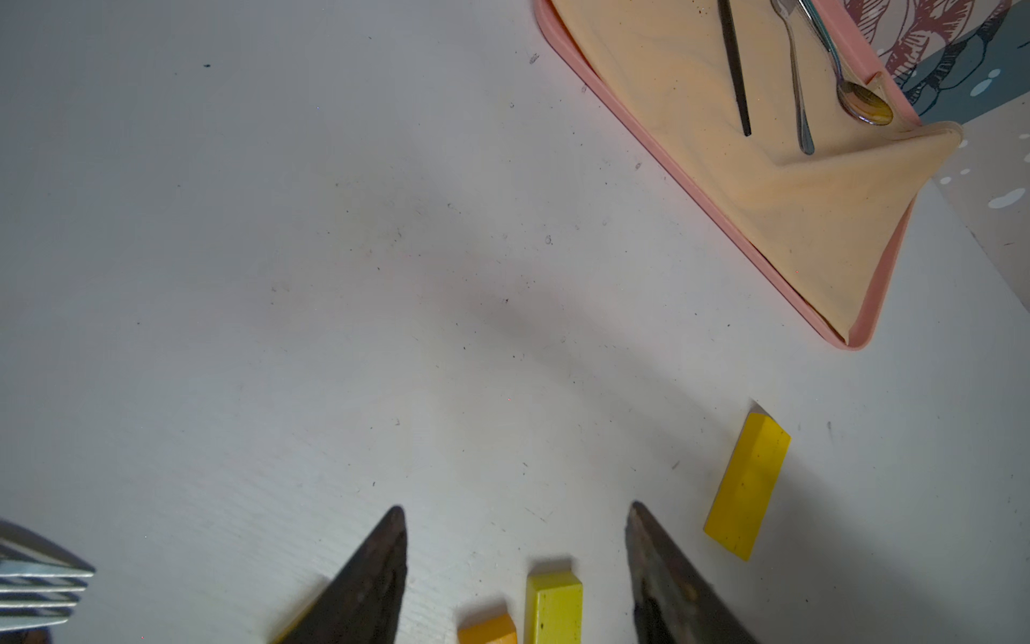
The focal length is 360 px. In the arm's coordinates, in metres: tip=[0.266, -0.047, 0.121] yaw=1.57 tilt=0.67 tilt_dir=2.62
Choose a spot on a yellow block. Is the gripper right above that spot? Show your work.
Yellow block: at (745, 490)
Where the gripper would land: (439, 436)
Gap right in the picture ≈ 0.207 m
Gap up in the picture ≈ -0.046 m
Picture right, in the arm's axes = (cos(yaw), sin(yaw)) = (cos(1.57), sin(1.57)) = (0.001, 1.000)
Picture up, in the arm's axes = (-sin(yaw), cos(yaw)) = (-1.000, 0.001)
Move = gap right · picture right + gap up · picture up = 0.207 · (0.001, 1.000) + (-0.046) · (-1.000, 0.001) = (0.046, 0.207) m
New position = tip + move = (0.266, -0.047) + (0.046, 0.207) = (0.312, 0.160) m
Length of the move = √(0.046² + 0.207²) = 0.212 m
Lined up (within 0.02 m)? 0.212 ≥ 0.02, so no
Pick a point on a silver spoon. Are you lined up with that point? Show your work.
Silver spoon: at (806, 144)
Where the gripper would land: (439, 436)
Gap right in the picture ≈ 0.313 m
Gap up in the picture ≈ 0.213 m
Picture right, in the arm's axes = (cos(yaw), sin(yaw)) = (cos(1.57), sin(1.57)) = (0.001, 1.000)
Picture up, in the arm's axes = (-sin(yaw), cos(yaw)) = (-1.000, 0.001)
Move = gap right · picture right + gap up · picture up = 0.313 · (0.001, 1.000) + 0.213 · (-1.000, 0.001) = (-0.213, 0.313) m
New position = tip + move = (0.266, -0.047) + (-0.213, 0.313) = (0.053, 0.266) m
Length of the move = √((-0.213)² + 0.313²) = 0.379 m
Lined up (within 0.02 m)? 0.379 ≥ 0.02, so no
